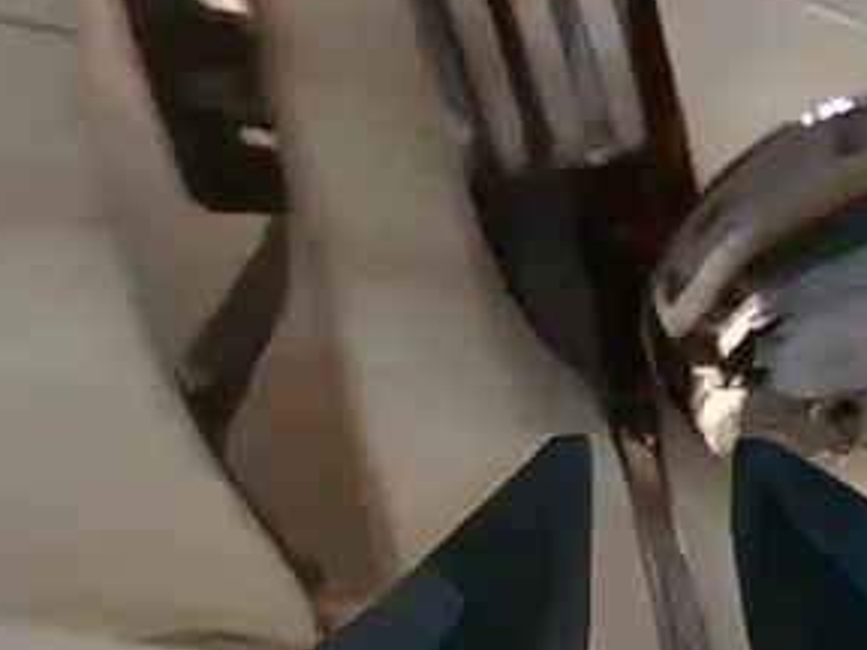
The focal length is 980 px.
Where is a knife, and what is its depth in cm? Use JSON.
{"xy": [185, 124], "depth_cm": 10.1}
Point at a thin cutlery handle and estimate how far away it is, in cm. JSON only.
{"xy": [651, 513], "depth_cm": 12.7}
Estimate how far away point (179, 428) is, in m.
0.122
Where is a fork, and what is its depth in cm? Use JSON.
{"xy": [567, 242], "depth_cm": 10.7}
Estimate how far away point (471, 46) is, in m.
0.097
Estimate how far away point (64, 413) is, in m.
0.122
